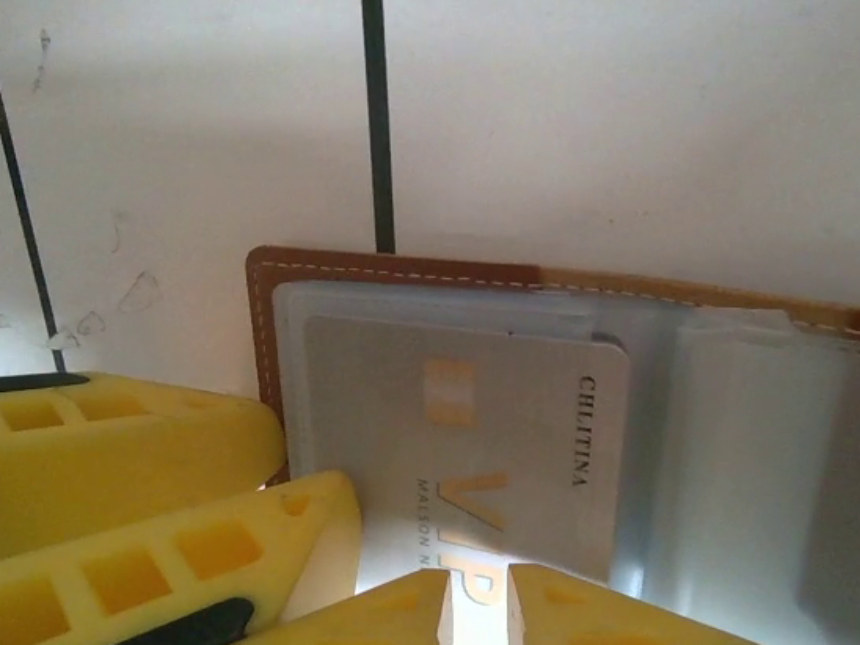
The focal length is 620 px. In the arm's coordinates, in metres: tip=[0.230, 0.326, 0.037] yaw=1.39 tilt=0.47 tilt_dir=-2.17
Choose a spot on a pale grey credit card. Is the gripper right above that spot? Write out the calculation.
Pale grey credit card: pixel (477, 441)
Where the gripper would land: (506, 561)
Gap right in the image ~ -0.004 m
Gap up in the image ~ 0.021 m
Image right, in the arm's axes = (cos(yaw), sin(yaw)) = (cos(1.39), sin(1.39)) = (0.180, 0.984)
Image up, in the arm's axes = (-sin(yaw), cos(yaw)) = (-0.984, 0.180)
Move = gap right * image right + gap up * image up = -0.004 * (0.180, 0.984) + 0.021 * (-0.984, 0.180) = (-0.021, 0.000) m
Target = tip + move = (0.230, 0.326) + (-0.021, 0.000) = (0.209, 0.326) m
Length of the move = sqrt((-0.021)**2 + 0.000**2) = 0.021 m
Lined up (within 0.02 m)? 0.021 >= 0.02, so no
